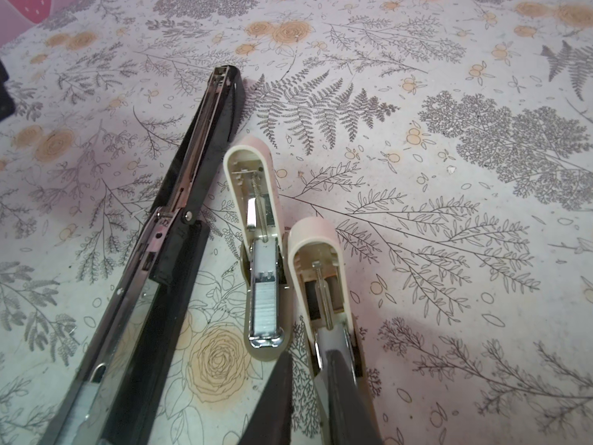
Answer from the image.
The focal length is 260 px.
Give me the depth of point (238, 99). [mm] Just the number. 231
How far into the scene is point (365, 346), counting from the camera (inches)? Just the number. 5.7
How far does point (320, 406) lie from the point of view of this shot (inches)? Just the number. 4.8
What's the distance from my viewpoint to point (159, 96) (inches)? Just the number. 10.8
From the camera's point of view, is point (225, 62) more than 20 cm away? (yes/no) yes
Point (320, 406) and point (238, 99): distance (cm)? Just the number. 22.2
